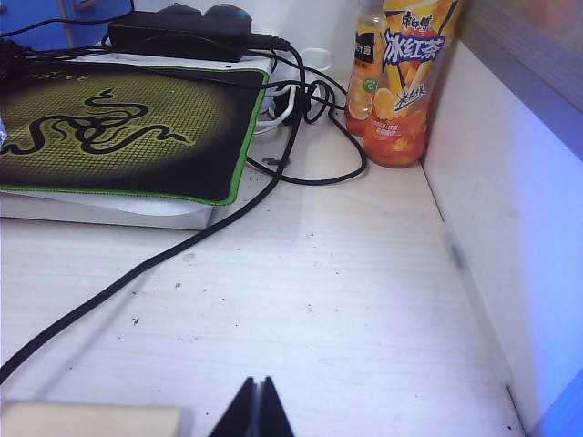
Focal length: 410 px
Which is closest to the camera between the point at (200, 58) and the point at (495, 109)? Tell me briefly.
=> That would be the point at (495, 109).
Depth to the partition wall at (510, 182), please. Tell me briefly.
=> Estimated at 26.2 cm.
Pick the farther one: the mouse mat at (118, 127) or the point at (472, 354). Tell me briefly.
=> The mouse mat at (118, 127), it's more distant.
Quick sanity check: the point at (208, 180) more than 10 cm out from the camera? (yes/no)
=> Yes.
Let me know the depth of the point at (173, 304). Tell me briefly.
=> It's about 27.9 cm away.
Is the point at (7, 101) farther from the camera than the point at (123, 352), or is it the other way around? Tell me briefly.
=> The point at (7, 101) sits farther back.
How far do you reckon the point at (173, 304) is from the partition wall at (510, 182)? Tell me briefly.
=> roughly 23.2 cm
